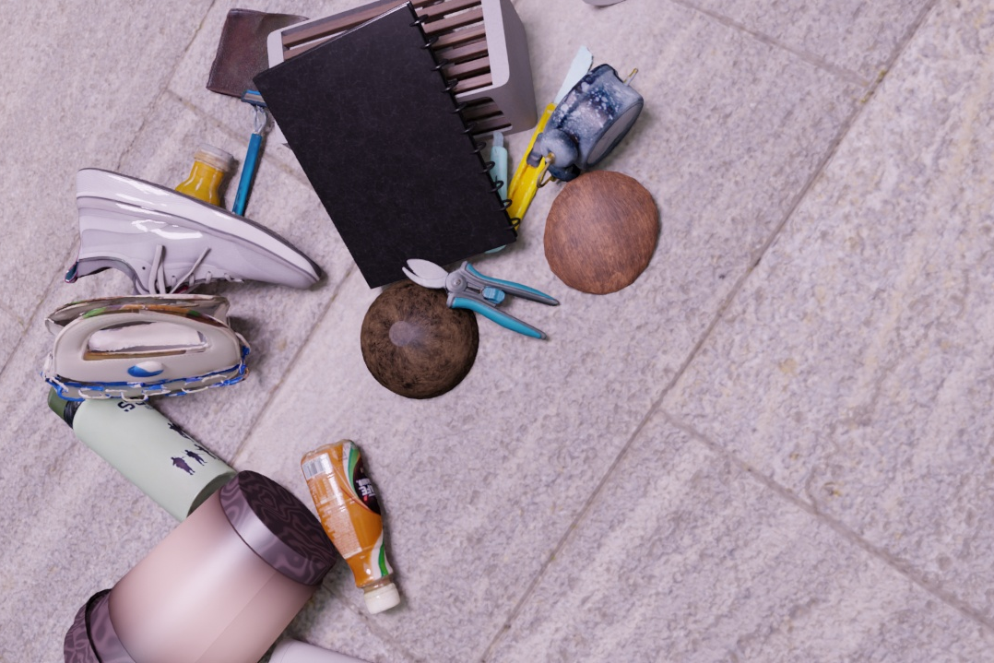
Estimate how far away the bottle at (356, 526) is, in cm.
82.6
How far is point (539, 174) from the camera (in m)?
0.814
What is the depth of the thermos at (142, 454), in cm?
91.8
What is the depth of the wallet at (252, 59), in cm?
93.9
